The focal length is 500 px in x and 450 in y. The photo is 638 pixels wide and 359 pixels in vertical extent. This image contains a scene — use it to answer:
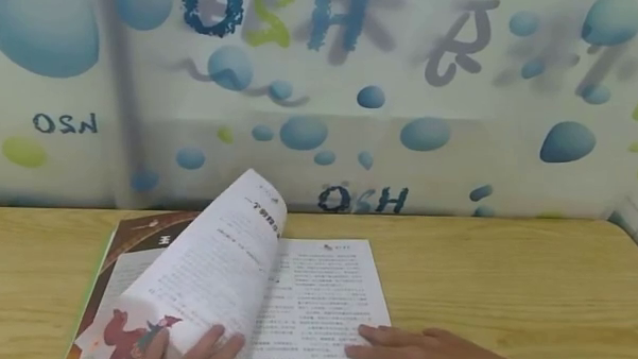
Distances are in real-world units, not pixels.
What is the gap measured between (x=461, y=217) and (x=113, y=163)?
0.488 m

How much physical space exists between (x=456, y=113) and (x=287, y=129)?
0.664 ft

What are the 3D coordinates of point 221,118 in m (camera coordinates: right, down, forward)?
(-0.120, -0.083, 0.608)

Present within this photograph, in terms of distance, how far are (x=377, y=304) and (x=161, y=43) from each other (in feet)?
1.341

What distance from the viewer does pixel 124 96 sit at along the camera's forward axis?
56.2cm

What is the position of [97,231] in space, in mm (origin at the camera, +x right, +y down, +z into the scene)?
(-290, 77, 643)

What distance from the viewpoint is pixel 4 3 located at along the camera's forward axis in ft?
1.507

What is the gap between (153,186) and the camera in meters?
0.680

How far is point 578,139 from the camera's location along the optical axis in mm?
657

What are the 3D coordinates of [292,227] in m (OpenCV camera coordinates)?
(-0.037, 0.071, 0.696)

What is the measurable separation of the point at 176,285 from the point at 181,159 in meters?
0.206

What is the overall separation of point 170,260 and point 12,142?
0.276 meters

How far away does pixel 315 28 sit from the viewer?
0.518 meters

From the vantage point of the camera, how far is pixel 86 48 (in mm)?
508

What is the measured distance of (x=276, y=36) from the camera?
0.527m

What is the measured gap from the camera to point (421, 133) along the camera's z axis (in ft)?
2.071

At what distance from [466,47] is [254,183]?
0.295 meters

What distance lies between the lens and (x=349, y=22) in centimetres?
51.7
